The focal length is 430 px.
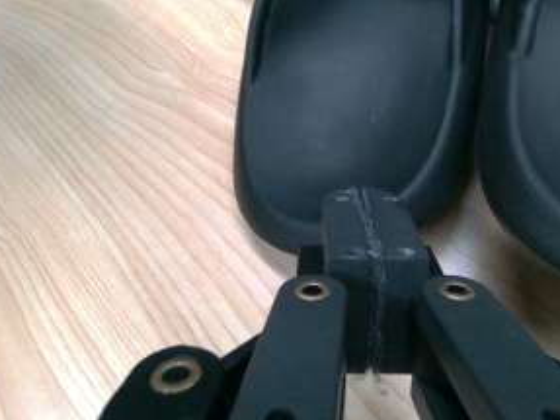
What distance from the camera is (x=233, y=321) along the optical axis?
0.15 meters

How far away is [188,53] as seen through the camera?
0.24 m

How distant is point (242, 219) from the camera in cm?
17.4

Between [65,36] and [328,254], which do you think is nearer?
[328,254]

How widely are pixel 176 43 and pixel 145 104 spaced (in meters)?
0.05

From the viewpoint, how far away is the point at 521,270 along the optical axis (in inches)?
5.09

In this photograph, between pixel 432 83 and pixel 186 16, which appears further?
pixel 186 16

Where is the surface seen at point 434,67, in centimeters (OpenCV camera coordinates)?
(5.1, -4.7, 13.4)

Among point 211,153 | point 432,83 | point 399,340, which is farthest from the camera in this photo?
point 211,153

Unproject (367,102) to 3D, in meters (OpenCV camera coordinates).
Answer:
(0.029, -0.036, 0.138)

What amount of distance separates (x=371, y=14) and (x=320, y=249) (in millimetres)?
108

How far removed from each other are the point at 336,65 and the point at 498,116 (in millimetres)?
67

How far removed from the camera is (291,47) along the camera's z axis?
168 mm

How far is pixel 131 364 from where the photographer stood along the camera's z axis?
157 millimetres

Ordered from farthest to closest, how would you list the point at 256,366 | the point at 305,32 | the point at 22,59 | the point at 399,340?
the point at 22,59
the point at 305,32
the point at 399,340
the point at 256,366

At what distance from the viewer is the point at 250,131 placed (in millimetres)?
160

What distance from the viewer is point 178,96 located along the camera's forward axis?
0.23m

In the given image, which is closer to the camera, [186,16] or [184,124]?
[184,124]

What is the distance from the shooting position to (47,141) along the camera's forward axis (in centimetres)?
24.0

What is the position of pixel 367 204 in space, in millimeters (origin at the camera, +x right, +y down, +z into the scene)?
(20, -1, 95)

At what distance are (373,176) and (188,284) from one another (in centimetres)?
8.5

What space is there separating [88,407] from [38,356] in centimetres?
3.3
